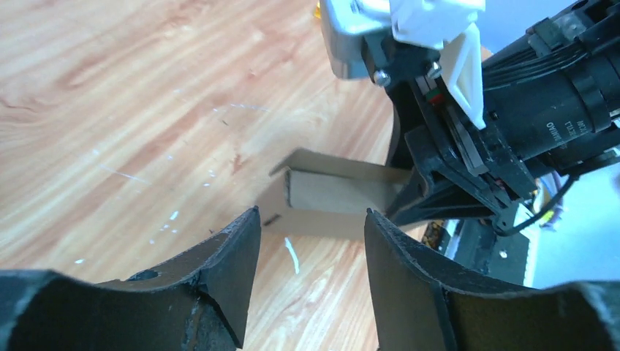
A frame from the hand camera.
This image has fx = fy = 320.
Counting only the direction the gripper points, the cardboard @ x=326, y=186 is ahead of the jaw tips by 5 centimeters.
